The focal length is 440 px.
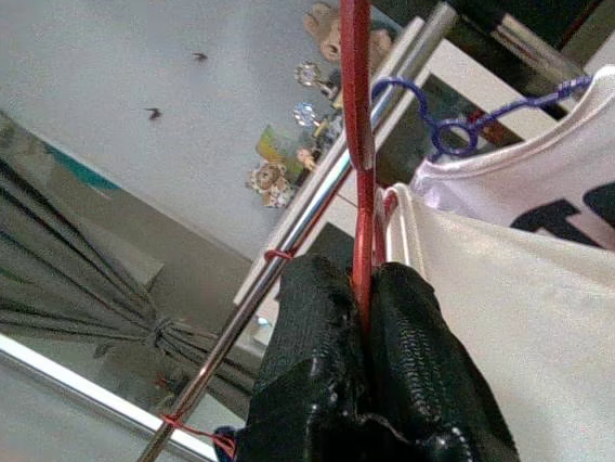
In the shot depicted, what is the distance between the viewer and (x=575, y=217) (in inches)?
15.21

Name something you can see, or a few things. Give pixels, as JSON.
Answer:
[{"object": "rail", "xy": [342, 165]}]

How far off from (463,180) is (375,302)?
368 millimetres

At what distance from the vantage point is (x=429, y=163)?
42.5 cm

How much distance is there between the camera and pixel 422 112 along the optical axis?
381 millimetres

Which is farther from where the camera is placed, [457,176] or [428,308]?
[457,176]

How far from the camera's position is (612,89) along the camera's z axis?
28.9 centimetres

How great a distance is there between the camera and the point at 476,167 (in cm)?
39.2

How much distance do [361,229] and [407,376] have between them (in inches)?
1.39

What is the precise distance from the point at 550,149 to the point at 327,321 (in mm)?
345

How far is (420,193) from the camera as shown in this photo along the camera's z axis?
1.508 ft

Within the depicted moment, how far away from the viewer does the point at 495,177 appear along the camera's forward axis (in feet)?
1.28

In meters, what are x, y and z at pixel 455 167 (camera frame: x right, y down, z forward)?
(0.140, -0.060, 0.407)

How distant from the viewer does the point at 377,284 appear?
0.08 metres

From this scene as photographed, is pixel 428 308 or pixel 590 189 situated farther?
pixel 590 189

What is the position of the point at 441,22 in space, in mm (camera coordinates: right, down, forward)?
(112, -175, 361)

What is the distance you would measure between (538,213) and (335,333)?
1.318 feet
